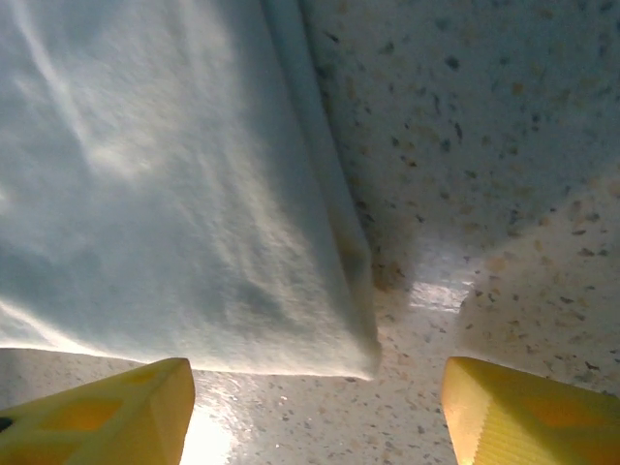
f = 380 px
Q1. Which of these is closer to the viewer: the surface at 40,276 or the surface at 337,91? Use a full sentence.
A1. Depth-wise, of the surface at 40,276 and the surface at 337,91, the nearer is the surface at 337,91.

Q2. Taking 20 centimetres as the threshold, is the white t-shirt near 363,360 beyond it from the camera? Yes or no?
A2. no

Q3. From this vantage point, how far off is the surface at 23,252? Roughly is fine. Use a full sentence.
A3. The surface at 23,252 sits 16 centimetres from the camera.

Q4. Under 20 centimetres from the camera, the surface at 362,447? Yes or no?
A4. yes

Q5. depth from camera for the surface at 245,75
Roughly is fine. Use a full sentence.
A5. The depth at the surface at 245,75 is 9 centimetres.

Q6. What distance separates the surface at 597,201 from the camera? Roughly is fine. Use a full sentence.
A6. Relative to the camera, the surface at 597,201 sits at a depth of 7 centimetres.

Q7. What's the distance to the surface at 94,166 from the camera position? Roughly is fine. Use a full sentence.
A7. In camera coordinates, the surface at 94,166 has a depth of 13 centimetres.

